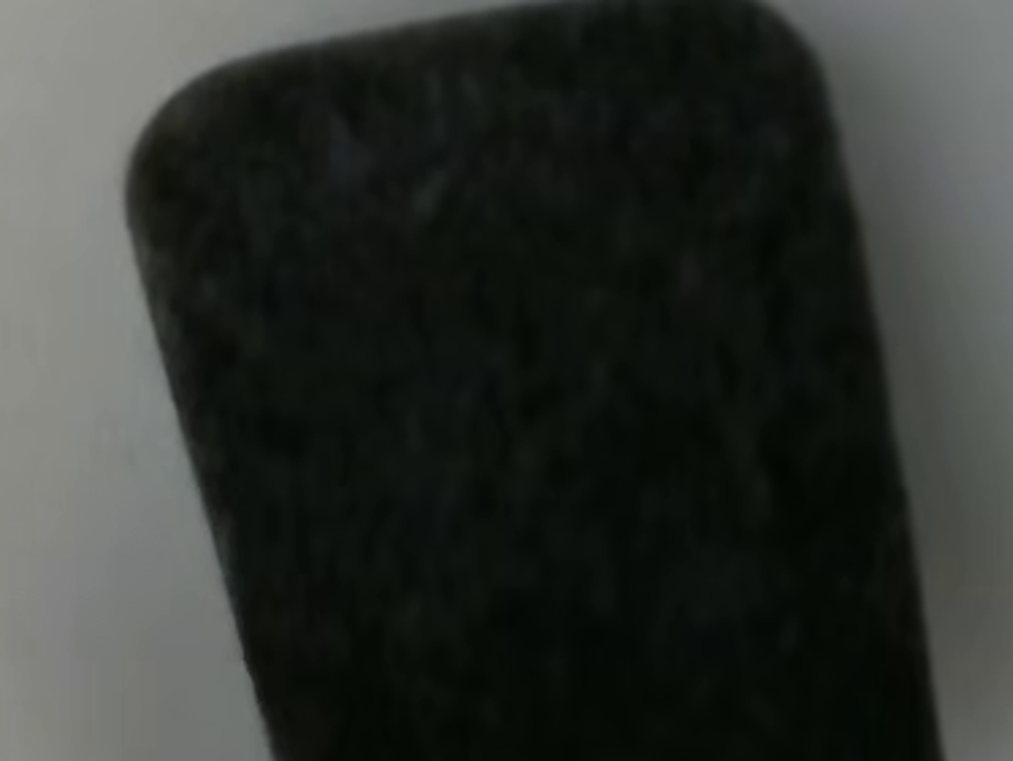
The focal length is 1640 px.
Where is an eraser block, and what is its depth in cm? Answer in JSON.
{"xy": [543, 551], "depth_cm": 11.1}
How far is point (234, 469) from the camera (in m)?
0.109
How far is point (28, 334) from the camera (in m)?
0.115
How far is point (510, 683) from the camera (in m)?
0.113
